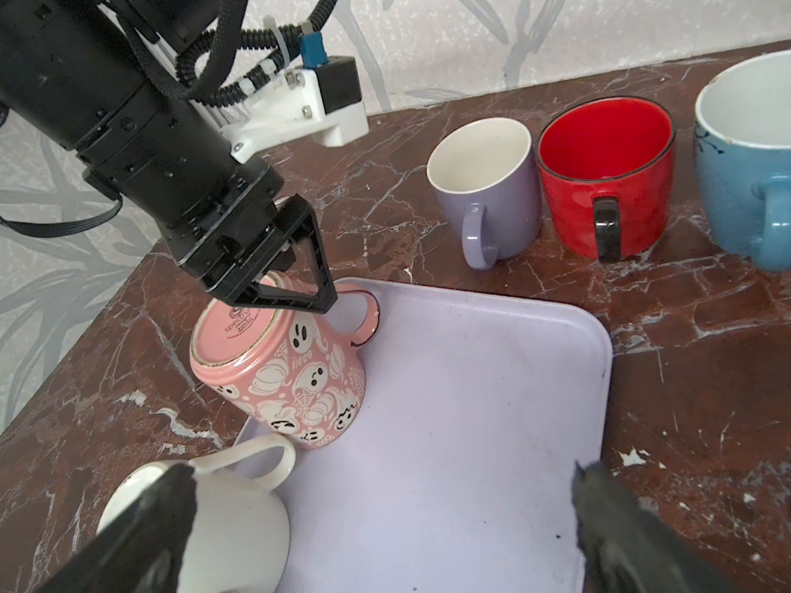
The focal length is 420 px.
Input: What's the approach-axis offset to the tray at (476, 450) from the fingertips? A rough figure will do.
Output: 5 in.
Input: Please say distance from gripper finger tip until the pink mug at (290, 379). A rough figure will do.
Output: 8 in.
Input: I need to center on the tray at (476, 450). Shift left or right?
Output: Right.
